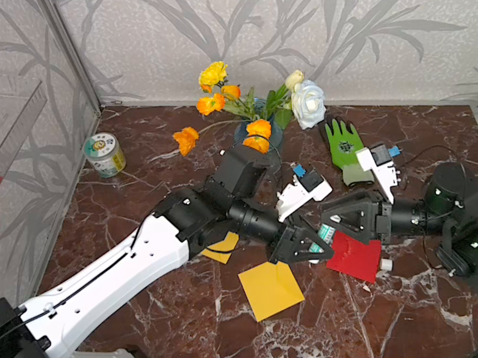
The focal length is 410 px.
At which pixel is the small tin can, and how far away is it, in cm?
(103, 149), 101.6 cm
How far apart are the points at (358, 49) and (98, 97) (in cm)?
77.8
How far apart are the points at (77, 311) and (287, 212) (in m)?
0.30
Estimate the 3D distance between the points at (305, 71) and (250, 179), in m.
0.68
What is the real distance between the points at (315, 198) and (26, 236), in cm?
72.2
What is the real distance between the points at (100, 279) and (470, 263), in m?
0.47
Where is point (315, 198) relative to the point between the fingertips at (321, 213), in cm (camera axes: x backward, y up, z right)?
3.7, 2.9, -1.3
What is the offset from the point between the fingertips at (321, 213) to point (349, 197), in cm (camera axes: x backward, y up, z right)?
-1.9, 2.3, 4.8
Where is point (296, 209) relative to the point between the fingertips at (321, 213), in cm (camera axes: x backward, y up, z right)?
4.6, 1.4, -4.2
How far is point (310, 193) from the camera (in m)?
0.61
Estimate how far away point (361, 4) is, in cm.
102.9
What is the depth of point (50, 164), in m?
1.04
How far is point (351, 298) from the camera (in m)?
0.87
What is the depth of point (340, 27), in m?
1.08
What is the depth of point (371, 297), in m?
0.87
